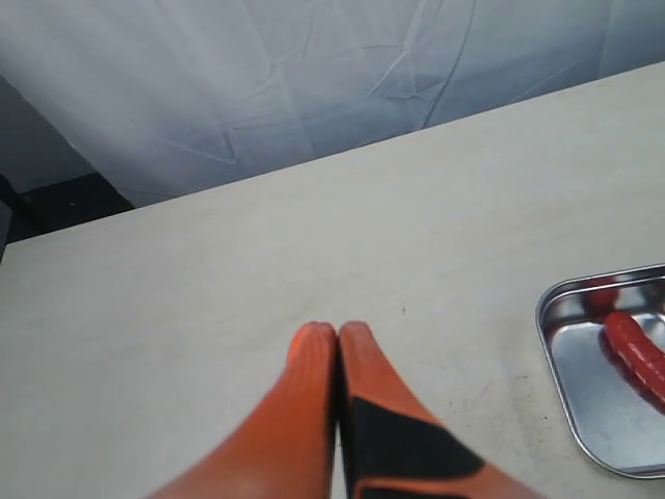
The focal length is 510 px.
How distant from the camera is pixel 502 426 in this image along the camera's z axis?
1.406 ft

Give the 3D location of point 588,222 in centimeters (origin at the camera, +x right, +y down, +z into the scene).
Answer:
(25.9, -0.3, 51.9)

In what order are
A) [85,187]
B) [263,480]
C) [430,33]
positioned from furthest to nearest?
1. [85,187]
2. [430,33]
3. [263,480]

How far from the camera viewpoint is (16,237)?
77.9 cm

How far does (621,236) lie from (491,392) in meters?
0.205

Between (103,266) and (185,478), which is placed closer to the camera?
(185,478)

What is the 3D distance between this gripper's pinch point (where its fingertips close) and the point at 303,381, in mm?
32

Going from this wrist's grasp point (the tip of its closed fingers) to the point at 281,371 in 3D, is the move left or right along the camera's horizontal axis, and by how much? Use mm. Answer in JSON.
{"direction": "left", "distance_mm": 51}

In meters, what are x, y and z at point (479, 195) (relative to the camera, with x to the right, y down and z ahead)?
(0.164, -0.033, 0.568)

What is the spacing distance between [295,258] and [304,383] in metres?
0.490

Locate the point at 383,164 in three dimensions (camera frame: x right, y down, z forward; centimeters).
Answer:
(6.5, -7.5, 62.7)

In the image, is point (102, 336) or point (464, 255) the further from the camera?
point (102, 336)

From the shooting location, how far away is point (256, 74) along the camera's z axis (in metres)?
0.629

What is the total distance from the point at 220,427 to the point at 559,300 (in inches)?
12.82

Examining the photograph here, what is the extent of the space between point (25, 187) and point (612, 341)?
89.2 cm

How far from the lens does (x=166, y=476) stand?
18.44 inches

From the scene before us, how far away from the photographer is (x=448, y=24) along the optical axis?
0.609 m

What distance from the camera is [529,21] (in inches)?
24.47

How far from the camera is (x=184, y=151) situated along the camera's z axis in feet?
2.389

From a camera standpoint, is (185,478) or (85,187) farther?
(85,187)

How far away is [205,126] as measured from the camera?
27.30 inches

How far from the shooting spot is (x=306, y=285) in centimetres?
55.2

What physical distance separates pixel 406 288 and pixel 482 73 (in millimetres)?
327

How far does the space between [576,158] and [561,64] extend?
18.1 centimetres

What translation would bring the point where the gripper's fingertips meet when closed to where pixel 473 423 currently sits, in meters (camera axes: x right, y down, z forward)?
(0.118, 0.135, 0.315)

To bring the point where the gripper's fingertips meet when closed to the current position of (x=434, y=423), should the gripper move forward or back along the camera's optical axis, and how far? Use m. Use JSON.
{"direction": "back", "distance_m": 0.042}

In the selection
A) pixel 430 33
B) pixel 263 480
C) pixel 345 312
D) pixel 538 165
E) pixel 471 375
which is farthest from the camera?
pixel 430 33
